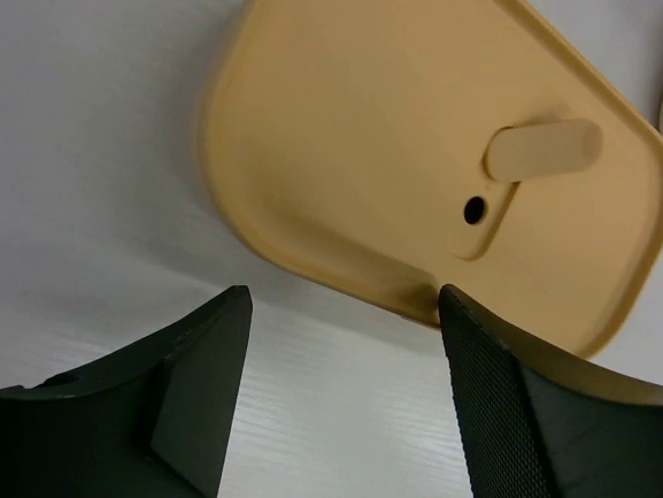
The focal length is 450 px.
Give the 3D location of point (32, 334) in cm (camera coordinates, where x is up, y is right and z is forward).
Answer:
(-2.7, -9.4, 14.2)

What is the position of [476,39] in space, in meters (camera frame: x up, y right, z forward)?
(0.062, 0.043, 0.131)

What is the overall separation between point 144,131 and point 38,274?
0.055 meters

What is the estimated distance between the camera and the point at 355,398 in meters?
0.199

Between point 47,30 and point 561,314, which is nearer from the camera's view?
point 47,30

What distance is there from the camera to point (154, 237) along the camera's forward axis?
0.151 meters

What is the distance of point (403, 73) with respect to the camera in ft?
0.408

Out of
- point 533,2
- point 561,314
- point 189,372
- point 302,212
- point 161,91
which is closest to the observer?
point 189,372

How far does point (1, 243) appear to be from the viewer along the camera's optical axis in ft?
0.439

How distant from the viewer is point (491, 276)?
15.5 cm

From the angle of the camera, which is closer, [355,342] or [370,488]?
[355,342]

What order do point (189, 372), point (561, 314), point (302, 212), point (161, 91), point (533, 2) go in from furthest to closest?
point (533, 2)
point (561, 314)
point (161, 91)
point (302, 212)
point (189, 372)

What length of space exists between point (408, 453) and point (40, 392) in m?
0.190

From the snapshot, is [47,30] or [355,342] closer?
[47,30]

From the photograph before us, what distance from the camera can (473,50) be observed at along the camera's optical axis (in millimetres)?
131

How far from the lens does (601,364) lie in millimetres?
267

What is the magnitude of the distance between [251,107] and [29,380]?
11.4 centimetres

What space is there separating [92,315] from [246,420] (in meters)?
0.071

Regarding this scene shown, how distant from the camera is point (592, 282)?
6.92 inches

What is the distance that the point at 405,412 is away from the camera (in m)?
0.212

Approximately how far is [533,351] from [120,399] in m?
0.075

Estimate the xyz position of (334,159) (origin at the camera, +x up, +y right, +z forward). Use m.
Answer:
(0.024, 0.001, 0.122)
